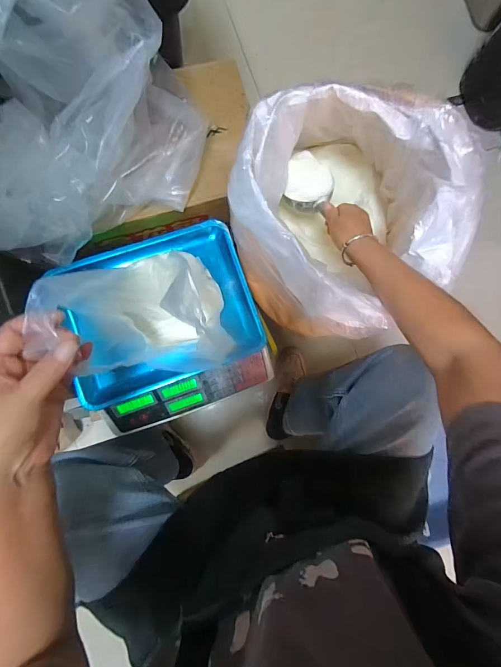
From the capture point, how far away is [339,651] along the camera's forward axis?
9.20 inches

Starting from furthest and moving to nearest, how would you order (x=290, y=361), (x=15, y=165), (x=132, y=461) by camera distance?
(x=290, y=361) → (x=132, y=461) → (x=15, y=165)

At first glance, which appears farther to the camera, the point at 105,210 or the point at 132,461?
the point at 132,461

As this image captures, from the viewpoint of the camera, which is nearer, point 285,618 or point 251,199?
point 285,618

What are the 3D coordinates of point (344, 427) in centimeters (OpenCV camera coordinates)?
(15.7, 15.8, 53.8)

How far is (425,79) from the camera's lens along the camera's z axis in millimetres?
1070

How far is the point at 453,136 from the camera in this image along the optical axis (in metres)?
0.417

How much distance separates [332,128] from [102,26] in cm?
35.0

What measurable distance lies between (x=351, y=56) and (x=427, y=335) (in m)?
1.206

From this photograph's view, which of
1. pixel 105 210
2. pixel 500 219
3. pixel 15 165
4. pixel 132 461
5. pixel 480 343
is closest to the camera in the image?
pixel 480 343

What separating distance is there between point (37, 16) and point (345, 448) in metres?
0.666

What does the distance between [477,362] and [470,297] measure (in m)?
0.939

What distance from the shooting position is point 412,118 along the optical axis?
422 mm

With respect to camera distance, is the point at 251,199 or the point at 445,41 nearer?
the point at 251,199

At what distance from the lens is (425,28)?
100.2 centimetres

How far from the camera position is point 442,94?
1066 millimetres

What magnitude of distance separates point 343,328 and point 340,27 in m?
1.153

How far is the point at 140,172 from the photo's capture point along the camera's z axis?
434 mm

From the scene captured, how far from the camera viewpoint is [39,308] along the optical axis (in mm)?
250

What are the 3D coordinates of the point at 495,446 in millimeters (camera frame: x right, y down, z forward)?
(180, 83, 237)

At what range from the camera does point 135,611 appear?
0.415m

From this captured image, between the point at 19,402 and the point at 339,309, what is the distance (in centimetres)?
36.7

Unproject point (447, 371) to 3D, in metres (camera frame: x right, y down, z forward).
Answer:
(0.197, 0.038, 0.321)
